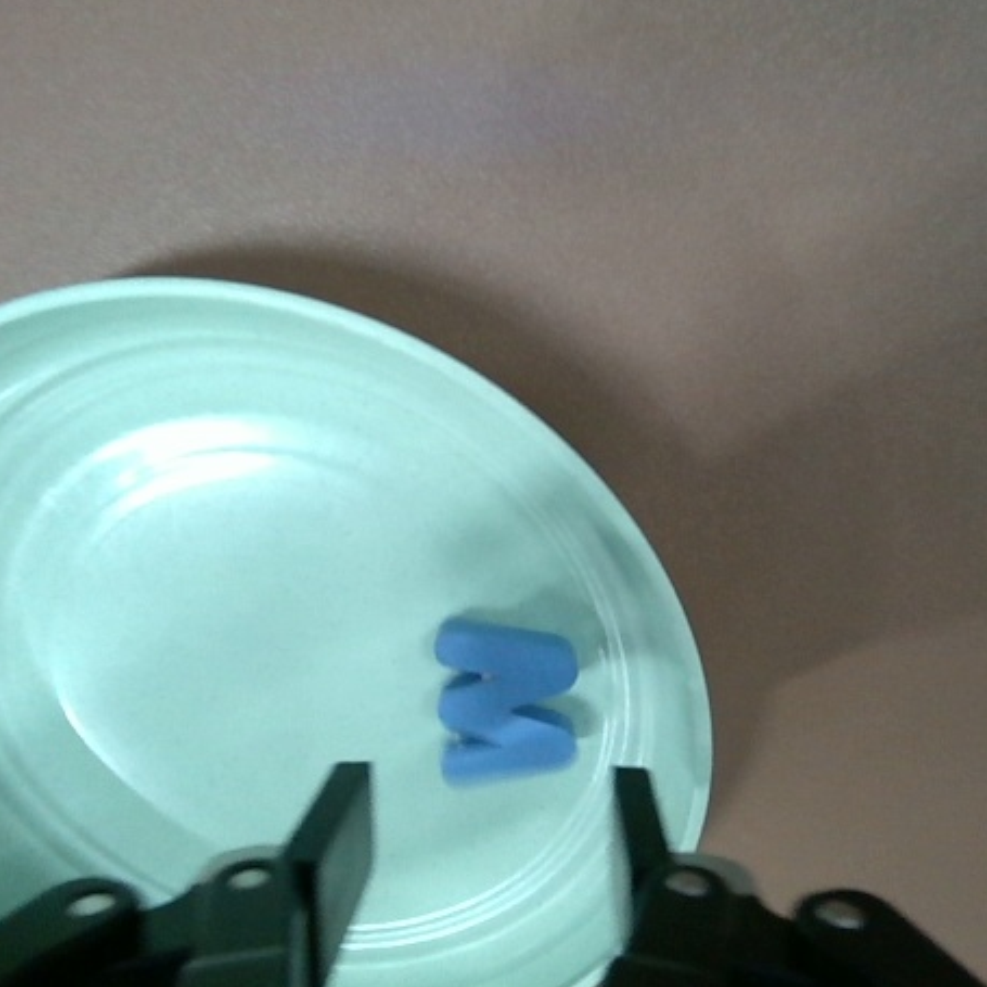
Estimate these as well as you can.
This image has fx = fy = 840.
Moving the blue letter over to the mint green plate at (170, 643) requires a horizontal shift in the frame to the left.
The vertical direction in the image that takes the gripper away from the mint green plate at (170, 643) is down.
